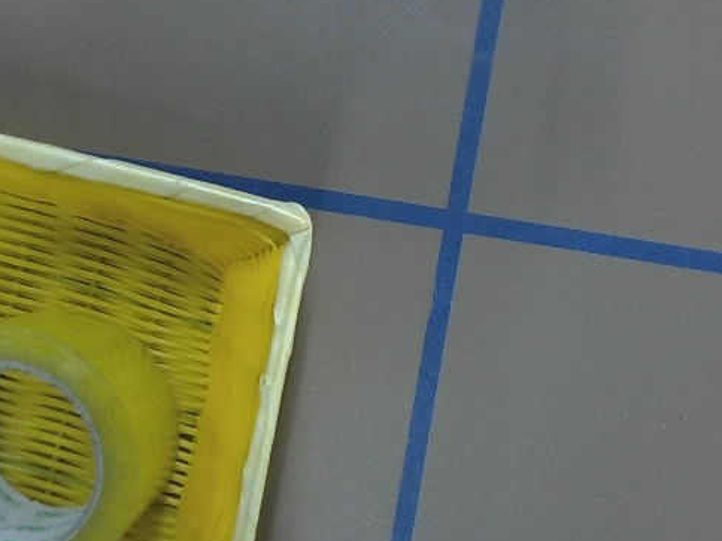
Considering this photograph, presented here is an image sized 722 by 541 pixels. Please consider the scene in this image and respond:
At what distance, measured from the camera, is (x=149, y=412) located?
0.956ft

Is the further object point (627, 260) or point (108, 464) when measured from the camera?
point (627, 260)

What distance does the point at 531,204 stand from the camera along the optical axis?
1.086 feet

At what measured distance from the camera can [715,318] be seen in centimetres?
33.4

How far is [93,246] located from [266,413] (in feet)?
0.413

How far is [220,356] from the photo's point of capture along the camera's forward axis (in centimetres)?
30.9

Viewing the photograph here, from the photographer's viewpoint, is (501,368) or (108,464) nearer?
(108,464)

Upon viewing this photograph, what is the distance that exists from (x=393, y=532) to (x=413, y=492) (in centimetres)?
2.3

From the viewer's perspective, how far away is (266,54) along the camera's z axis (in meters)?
0.328

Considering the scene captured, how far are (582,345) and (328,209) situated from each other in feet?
0.460

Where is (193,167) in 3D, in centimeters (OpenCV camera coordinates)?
(-8.0, -4.9, 33.1)

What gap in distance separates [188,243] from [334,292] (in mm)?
72

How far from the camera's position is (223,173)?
0.331m

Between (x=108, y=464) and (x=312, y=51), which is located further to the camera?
(x=312, y=51)

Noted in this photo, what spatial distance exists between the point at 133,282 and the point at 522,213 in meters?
0.187

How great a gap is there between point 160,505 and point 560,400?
19.8 cm

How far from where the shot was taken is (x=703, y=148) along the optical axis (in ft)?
1.082

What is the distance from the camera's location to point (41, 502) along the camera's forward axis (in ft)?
1.071

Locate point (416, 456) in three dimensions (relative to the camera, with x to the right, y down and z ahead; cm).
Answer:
(2.7, 9.1, 33.6)

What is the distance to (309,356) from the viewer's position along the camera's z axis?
33.4 centimetres

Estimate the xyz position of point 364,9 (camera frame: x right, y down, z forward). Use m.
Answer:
(0.002, -0.124, 0.327)
